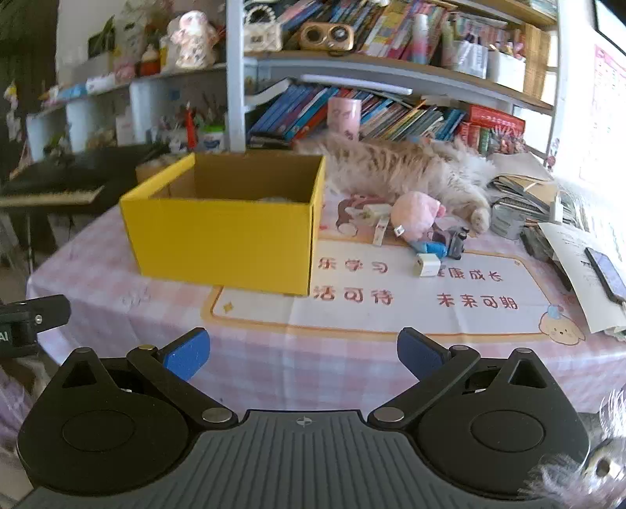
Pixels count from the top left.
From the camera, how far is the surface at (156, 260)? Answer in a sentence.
The z-distance from the camera to the surface at (156, 260) is 0.347 meters.

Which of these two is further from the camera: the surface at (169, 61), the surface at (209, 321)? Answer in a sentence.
Between the surface at (169, 61) and the surface at (209, 321), the one lying at greater depth is the surface at (169, 61).

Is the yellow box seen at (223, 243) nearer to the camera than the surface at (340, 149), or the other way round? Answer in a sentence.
Of the surface at (340, 149) and the yellow box seen at (223, 243), nearest the camera position is the yellow box seen at (223, 243).

